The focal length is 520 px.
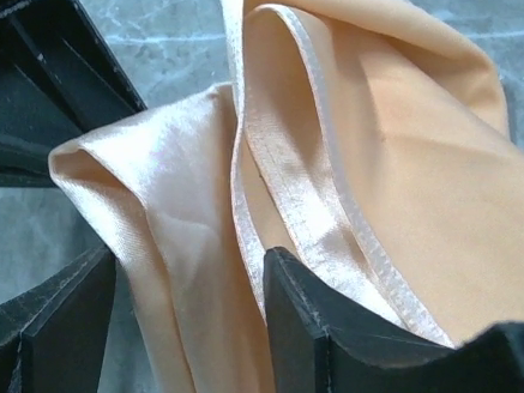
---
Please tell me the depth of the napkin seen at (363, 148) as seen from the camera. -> 18.5 centimeters.
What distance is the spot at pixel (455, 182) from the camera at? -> 17.8 centimeters.
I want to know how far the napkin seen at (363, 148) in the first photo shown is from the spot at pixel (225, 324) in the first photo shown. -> 8.0 centimeters.
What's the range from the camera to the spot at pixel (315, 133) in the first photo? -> 17.5 centimeters.
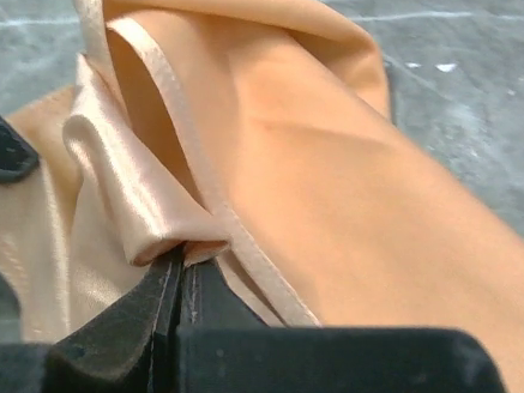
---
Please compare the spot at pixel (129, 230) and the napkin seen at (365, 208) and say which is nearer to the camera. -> The spot at pixel (129, 230).
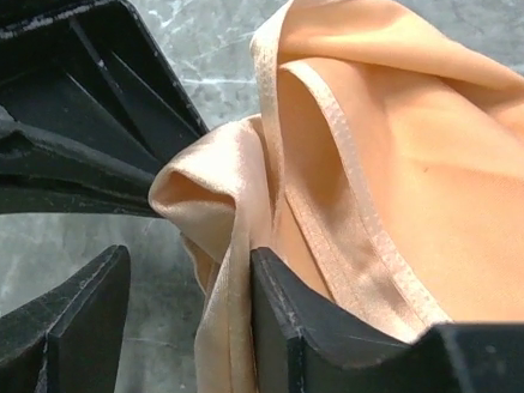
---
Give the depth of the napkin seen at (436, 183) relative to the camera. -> 17.3 centimeters.
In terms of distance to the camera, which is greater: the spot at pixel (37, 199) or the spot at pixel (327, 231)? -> The spot at pixel (327, 231).
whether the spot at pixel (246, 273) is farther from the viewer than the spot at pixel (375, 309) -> No.
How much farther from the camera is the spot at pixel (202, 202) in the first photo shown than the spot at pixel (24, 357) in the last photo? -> 7.5 centimeters.
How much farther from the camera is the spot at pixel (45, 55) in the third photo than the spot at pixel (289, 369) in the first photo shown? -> 3.6 centimeters.
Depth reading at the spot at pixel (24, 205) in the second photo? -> 16.5 centimeters.
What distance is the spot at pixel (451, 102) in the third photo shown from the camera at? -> 18.3 centimeters.
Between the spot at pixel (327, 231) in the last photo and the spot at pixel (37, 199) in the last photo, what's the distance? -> 8.9 centimeters.
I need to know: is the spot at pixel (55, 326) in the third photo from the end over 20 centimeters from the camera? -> No.
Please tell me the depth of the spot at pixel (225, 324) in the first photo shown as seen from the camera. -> 14.5 centimeters.
